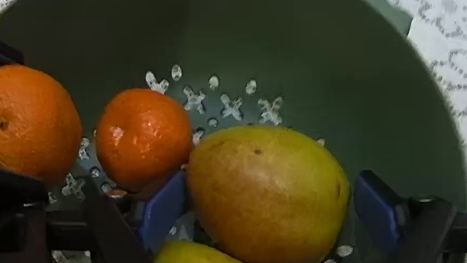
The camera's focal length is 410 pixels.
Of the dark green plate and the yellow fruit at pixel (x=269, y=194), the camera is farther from the dark green plate.
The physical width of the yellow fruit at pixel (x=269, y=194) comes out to 6cm.
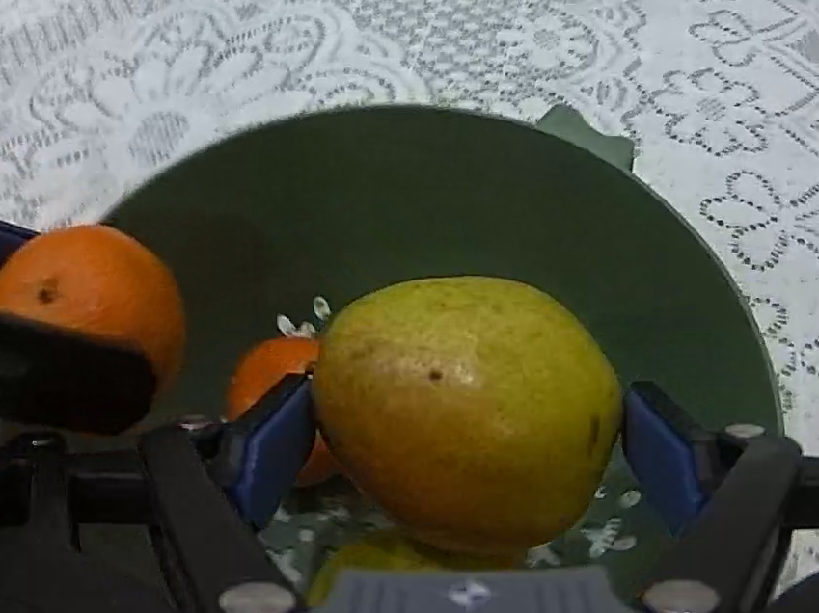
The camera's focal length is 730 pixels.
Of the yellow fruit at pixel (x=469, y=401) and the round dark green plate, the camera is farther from the round dark green plate.
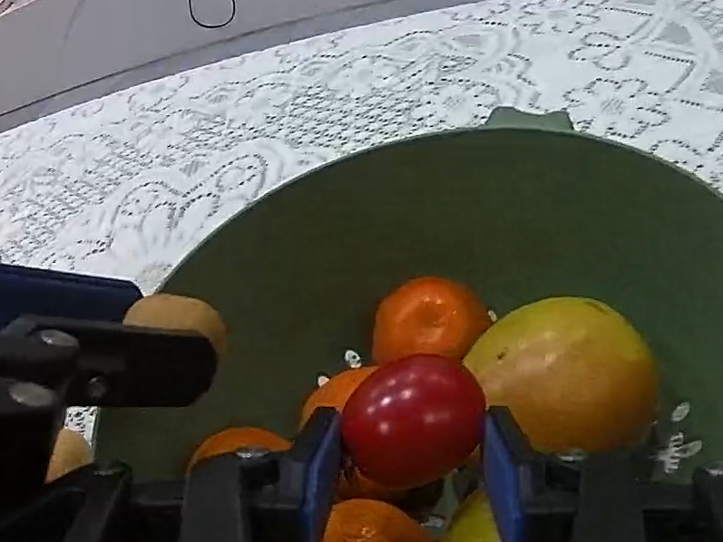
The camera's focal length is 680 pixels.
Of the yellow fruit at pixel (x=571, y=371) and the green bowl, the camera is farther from the green bowl.
